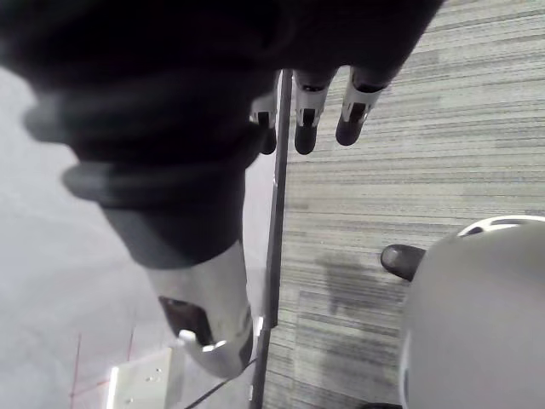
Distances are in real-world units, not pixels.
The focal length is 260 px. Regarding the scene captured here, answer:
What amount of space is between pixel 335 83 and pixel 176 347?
2.446ft

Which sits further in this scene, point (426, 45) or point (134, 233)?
point (426, 45)

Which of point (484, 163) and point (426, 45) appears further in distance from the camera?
point (426, 45)

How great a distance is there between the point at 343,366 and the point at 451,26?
0.864m

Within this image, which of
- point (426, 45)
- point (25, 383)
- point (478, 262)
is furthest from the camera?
point (426, 45)

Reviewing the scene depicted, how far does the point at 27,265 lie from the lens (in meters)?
0.206

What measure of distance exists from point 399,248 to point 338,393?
1.184 feet

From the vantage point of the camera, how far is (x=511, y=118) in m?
0.542

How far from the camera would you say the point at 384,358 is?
0.564 metres

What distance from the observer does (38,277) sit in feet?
0.699

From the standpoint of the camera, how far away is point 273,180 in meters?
0.665

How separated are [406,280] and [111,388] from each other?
0.569m

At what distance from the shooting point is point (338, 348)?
60.6cm

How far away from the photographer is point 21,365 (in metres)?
0.200

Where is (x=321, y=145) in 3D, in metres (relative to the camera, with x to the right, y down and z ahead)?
(0.158, -0.194, 0.717)

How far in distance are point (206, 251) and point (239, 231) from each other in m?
0.012

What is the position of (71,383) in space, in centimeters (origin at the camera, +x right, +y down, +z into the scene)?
(-17.9, 15.6, 23.5)

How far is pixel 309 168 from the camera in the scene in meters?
0.720

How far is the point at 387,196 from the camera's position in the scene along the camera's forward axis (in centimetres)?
62.2

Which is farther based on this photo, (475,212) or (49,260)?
(475,212)

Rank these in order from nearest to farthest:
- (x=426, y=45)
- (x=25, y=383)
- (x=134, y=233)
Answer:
(x=134, y=233), (x=25, y=383), (x=426, y=45)

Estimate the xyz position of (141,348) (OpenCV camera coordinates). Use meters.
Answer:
(-0.146, 0.159, 0.304)

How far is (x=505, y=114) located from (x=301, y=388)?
2.546 ft
